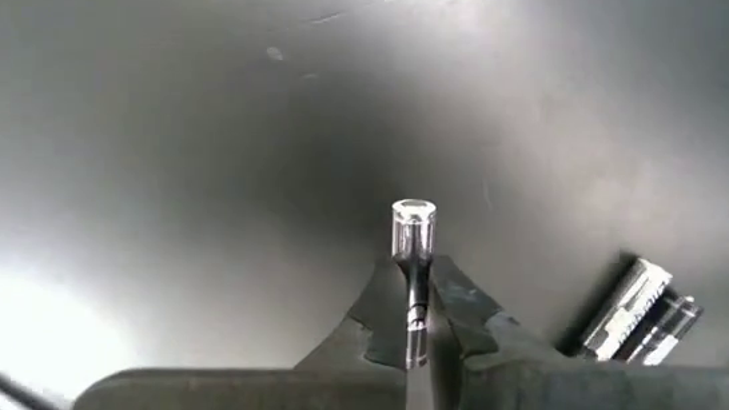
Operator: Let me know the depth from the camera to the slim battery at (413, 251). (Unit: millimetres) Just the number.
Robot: 106
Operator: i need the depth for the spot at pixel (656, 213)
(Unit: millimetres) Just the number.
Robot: 139
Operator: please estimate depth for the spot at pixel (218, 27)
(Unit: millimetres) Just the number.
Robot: 118
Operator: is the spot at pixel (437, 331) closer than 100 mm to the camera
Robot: yes
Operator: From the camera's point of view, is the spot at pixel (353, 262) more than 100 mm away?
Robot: yes
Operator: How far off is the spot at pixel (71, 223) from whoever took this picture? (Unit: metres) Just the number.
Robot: 0.130
